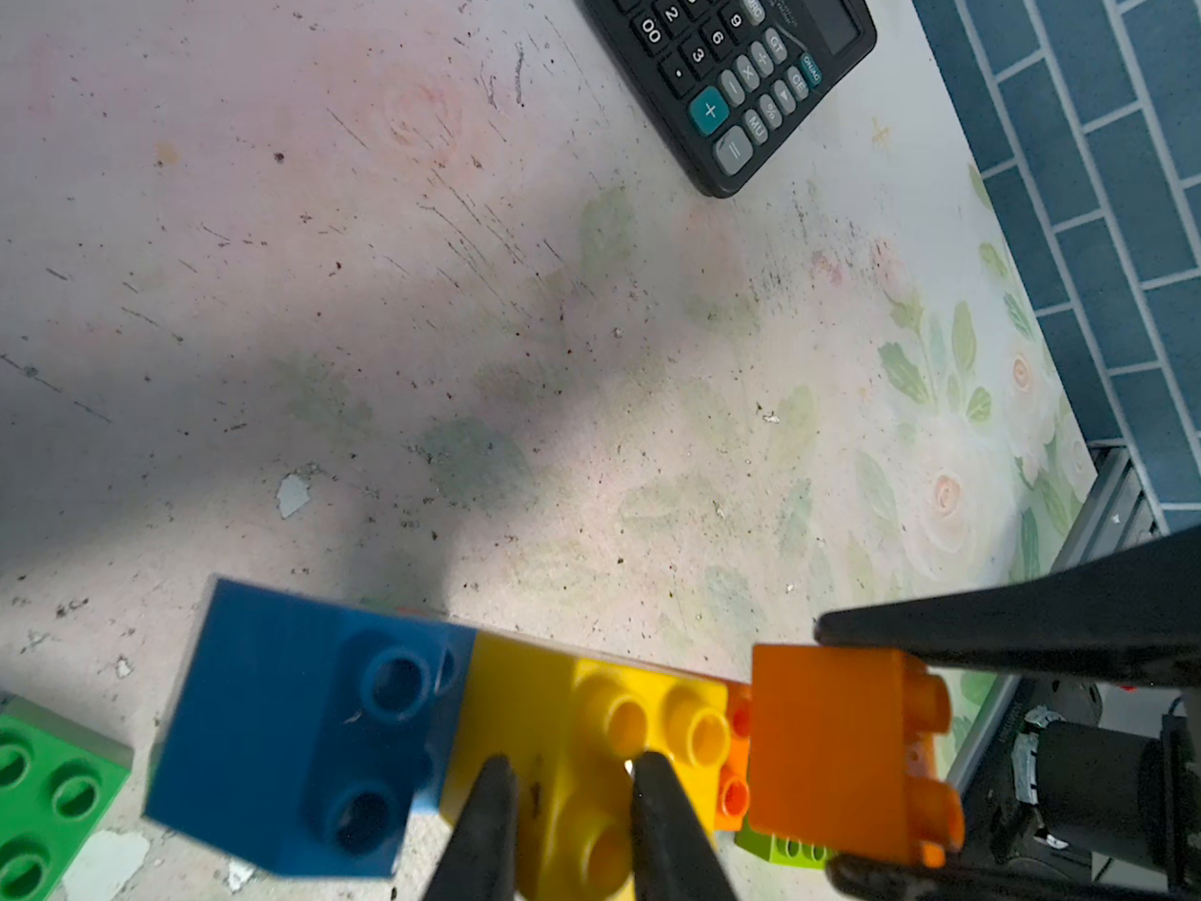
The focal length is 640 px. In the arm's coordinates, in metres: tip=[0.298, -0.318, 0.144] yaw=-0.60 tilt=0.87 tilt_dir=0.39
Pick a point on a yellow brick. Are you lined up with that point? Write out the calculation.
Yellow brick: at (573, 707)
Going straight down, the gripper lands at: (574, 763)
Error right in the image ~ -0.005 m
Error up in the image ~ 0.009 m
Image right, in the arm's axes = (cos(yaw), sin(yaw)) = (cos(-0.60), sin(-0.60)) = (0.825, -0.565)
Image up, in the arm's axes = (-sin(yaw), cos(yaw)) = (0.565, 0.825)
Move = error right * image right + error up * image up = -0.005 * (0.825, -0.565) + 0.009 * (0.565, 0.825) = (0.001, 0.010) m
New position = tip + move = (0.298, -0.318) + (0.001, 0.010) = (0.299, -0.308) m
Distance to move = sqrt(0.001**2 + 0.010**2) = 0.010 m
Lined up (within 0.02 m)? 0.010 < 0.02, so yes
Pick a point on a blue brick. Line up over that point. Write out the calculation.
Blue brick: at (274, 728)
Going straight down, the gripper lands at: (574, 763)
Error right in the image ~ -0.039 m
Error up in the image ~ 0.007 m
Image right, in the arm's axes = (cos(yaw), sin(yaw)) = (cos(-0.60), sin(-0.60)) = (0.825, -0.565)
Image up, in the arm's axes = (-sin(yaw), cos(yaw)) = (0.565, 0.825)
Move = error right * image right + error up * image up = -0.039 * (0.825, -0.565) + 0.007 * (0.565, 0.825) = (-0.028, 0.028) m
New position = tip + move = (0.298, -0.318) + (-0.028, 0.028) = (0.270, -0.290) m
Distance to move = sqrt((-0.028)**2 + 0.028**2) = 0.040 m
Lined up before the move (within 0.02 m)? 0.040 >= 0.02, so no
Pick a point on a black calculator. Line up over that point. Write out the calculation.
Black calculator: at (730, 13)
Going straight down, the gripper lands at: (574, 763)
Error right in the image ~ 0.158 m
Error up in the image ~ 0.275 m
Image right, in the arm's axes = (cos(yaw), sin(yaw)) = (cos(-0.60), sin(-0.60)) = (0.825, -0.565)
Image up, in the arm's axes = (-sin(yaw), cos(yaw)) = (0.565, 0.825)
Move = error right * image right + error up * image up = 0.158 * (0.825, -0.565) + 0.275 * (0.565, 0.825) = (0.286, 0.138) m
New position = tip + move = (0.298, -0.318) + (0.286, 0.138) = (0.584, -0.180) m
Distance to move = sqrt(0.286**2 + 0.138**2) = 0.318 m
Lined up before the move (within 0.02 m)? 0.318 >= 0.02, so no
